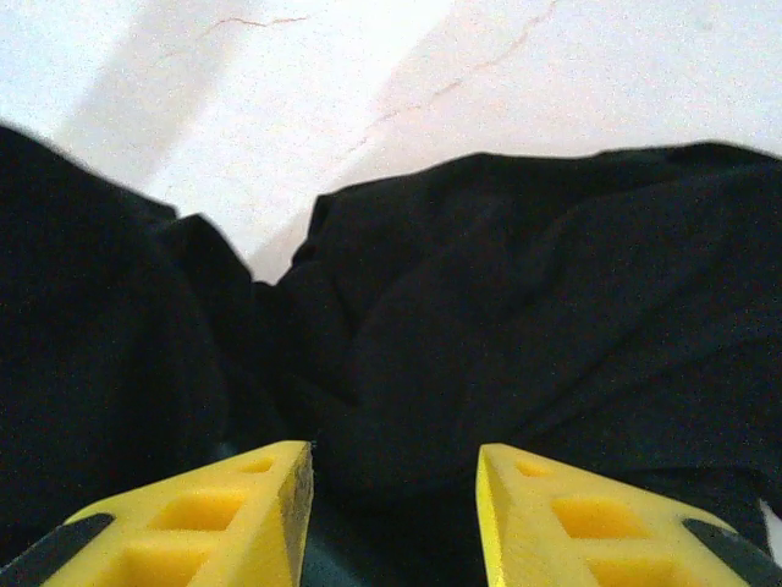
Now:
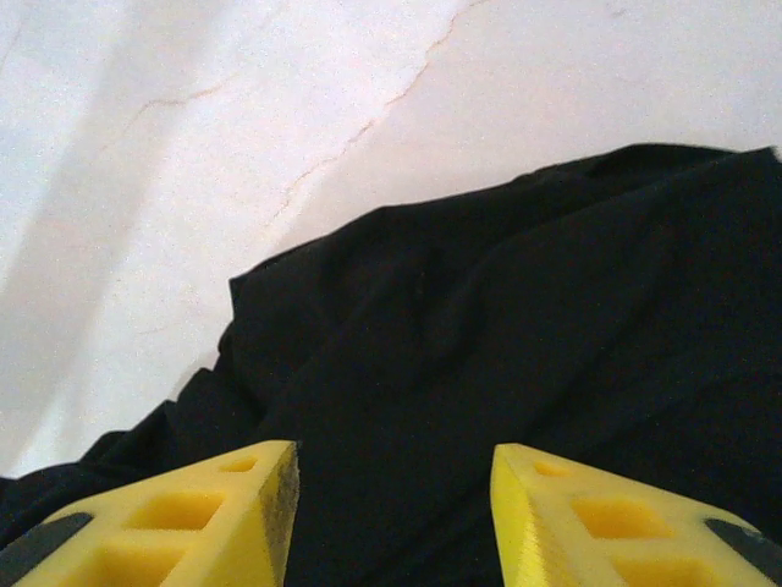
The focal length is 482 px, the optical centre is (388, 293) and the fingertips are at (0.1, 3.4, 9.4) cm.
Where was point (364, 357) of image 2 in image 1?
[457, 278]
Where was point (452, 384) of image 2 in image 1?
[530, 315]
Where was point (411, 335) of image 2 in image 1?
[501, 266]
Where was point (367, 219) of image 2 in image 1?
[464, 162]
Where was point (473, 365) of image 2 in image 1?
[550, 302]
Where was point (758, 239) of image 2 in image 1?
out of view
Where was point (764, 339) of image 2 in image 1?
out of view
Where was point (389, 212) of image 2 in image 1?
[485, 159]
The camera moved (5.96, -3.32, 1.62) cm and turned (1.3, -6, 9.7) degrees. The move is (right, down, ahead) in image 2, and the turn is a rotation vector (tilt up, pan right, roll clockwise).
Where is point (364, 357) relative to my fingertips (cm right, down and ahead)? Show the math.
Match in image 1: (457, 278)
Lens distortion: small
Without the rotation = (457, 278) rotated by (-1.3, 6, -9.7) degrees = (506, 273)
Disparity in x = 506 - 364 = 142 px
Pixels from centre = 506 - 388 = 118 px
Depth = (focal length * move right - pixels from centre * move ahead) / disparity = (482 * 5.96 - 118 * 1.62) / 142 = (2872.72 - 191.16) / 142 = 2681.56 / 142 = 18.9 cm
Right of the camera = (x - centre x) * depth / focal length = (364 - 388) * 18.9 / 482 = -0.9 cm
Down from the camera = (y - centre y) * depth / focal length = (357 - 293) * 18.9 / 482 = 2.5 cm
Offset = (right, down, depth) - fingertips = (-0.9, 2.5, 18.9) - (0.1, 3.4, 9.4) = (-1.0, -0.9, 9.5) cm
Would closing now pinch that exact spot? no
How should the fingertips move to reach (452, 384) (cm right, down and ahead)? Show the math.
Match in image 1: (530, 315)
Lens distortion: small
Without the rotation = (530, 315) rotated by (-1.3, 6, -9.7) degrees = (589, 297)
Disparity in x = 589 - 452 = 137 px
Pixels from centre = 589 - 388 = 201 px
Depth = (focal length * move right - pixels from centre * move ahead) / disparity = (482 * 5.96 - 201 * 1.62) / 137 = (2872.72 - 325.62) / 137 = 2547.1 / 137 = 18.6 cm
Right of the camera = (x - centre x) * depth / focal length = (452 - 388) * 18.6 / 482 = 2.5 cm
Down from the camera = (y - centre y) * depth / focal length = (384 - 293) * 18.6 / 482 = 3.5 cm
Offset = (right, down, depth) - fingertips = (2.5, 3.5, 18.6) - (0.1, 3.4, 9.4) = (2.4, 0.1, 9.2) cm
Would closing now pinch that exact spot? no
